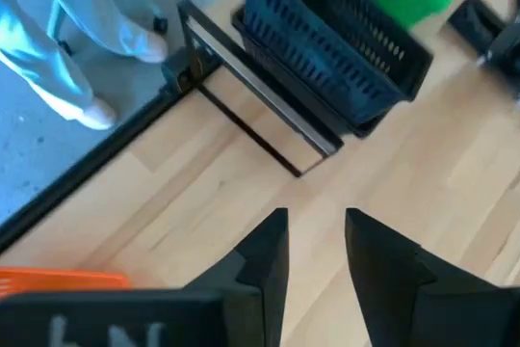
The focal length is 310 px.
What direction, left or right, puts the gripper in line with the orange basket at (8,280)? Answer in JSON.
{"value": "left"}

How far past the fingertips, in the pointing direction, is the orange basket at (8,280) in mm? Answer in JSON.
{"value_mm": 179}

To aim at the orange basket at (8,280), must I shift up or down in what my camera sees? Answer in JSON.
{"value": "down"}

